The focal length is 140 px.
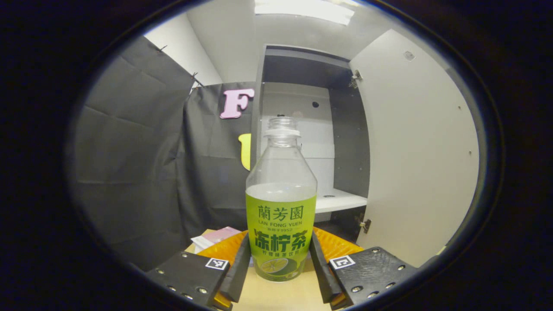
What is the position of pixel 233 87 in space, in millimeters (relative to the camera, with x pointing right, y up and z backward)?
(-412, 787, -1155)

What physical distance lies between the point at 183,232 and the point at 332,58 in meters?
1.546

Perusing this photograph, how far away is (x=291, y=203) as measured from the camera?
9.2 cm

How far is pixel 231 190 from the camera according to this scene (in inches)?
35.63

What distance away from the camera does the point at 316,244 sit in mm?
93

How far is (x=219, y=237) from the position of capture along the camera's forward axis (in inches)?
19.65

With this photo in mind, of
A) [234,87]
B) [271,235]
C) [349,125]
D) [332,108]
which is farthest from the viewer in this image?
[234,87]

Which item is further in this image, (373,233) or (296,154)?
(373,233)

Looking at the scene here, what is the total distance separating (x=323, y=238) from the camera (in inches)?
4.04

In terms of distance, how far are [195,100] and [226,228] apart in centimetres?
125.1

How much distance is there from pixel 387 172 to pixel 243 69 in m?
3.372

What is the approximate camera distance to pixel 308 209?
9.8 centimetres

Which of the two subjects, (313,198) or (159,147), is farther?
(159,147)

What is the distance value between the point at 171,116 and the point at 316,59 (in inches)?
43.78

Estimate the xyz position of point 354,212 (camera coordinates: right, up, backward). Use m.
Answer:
(0.302, -0.238, -0.425)

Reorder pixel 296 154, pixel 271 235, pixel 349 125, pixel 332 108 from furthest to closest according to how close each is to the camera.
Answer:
pixel 332 108, pixel 349 125, pixel 296 154, pixel 271 235

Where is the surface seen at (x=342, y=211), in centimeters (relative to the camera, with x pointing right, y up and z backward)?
(29.5, -27.2, -51.7)

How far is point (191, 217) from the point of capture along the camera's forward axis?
32.93 inches

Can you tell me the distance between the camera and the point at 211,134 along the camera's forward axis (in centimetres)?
100.6

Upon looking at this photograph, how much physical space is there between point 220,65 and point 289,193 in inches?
133.53

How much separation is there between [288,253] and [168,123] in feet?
3.895

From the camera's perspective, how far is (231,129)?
40.67 inches
